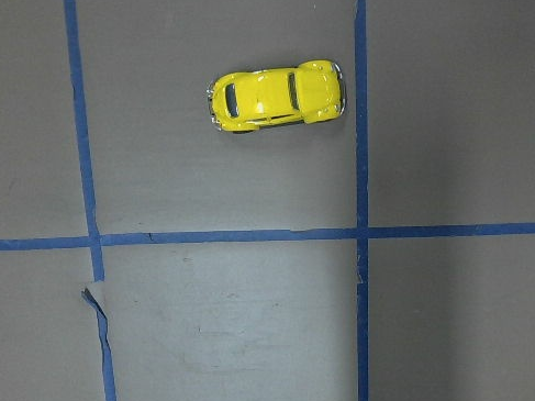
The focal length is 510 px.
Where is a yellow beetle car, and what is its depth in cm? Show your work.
Pixel: (305, 93)
Edge pixels: (209, 106), (343, 87)
Size in pixels = √((343 − 209)² + (106 − 87)²) = 135 px
True size ≈ 11.3 cm
Depth = focal length × true size / size in pixels = 510 × 11.3 / 135 = 42.7 cm
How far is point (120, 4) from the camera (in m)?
0.422
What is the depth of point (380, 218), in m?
0.453
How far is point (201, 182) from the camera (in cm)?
45.0
